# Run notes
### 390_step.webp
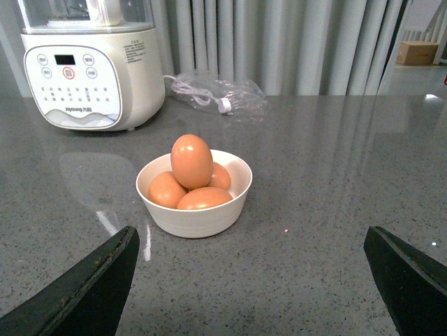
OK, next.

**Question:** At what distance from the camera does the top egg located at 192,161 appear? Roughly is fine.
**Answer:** 26 cm.

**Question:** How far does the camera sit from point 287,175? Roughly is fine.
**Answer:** 37 cm.

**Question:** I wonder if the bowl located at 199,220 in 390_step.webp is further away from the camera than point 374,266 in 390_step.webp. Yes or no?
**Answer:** Yes.

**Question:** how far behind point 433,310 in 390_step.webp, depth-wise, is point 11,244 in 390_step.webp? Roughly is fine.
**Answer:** 20 cm.

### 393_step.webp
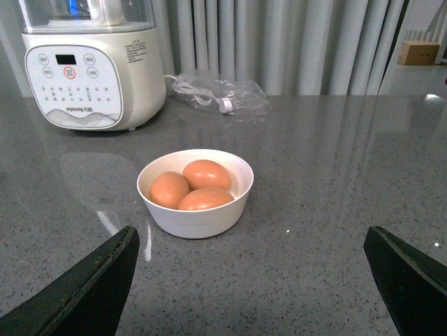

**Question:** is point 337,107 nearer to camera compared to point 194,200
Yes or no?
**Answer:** No.

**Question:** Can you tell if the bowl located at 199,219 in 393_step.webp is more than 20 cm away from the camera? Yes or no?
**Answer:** Yes.

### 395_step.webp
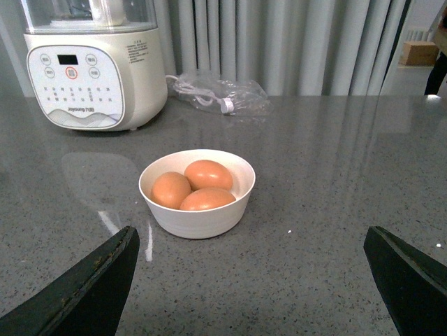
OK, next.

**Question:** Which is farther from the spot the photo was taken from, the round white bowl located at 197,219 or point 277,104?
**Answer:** Point 277,104.

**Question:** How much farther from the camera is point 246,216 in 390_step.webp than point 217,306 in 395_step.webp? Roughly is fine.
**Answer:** 9 cm.

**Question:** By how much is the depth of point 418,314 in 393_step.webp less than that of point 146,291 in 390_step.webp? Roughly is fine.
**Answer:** 15 cm.

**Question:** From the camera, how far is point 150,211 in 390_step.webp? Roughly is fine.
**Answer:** 26 cm.

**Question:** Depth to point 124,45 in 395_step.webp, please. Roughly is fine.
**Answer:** 42 cm.

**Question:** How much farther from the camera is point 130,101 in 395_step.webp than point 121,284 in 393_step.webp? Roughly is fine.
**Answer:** 36 cm.

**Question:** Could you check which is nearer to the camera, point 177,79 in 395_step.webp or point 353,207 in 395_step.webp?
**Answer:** Point 353,207 in 395_step.webp.

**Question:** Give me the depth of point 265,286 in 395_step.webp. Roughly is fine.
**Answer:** 22 cm.

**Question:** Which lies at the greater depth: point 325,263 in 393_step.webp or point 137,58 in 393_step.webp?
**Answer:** Point 137,58 in 393_step.webp.

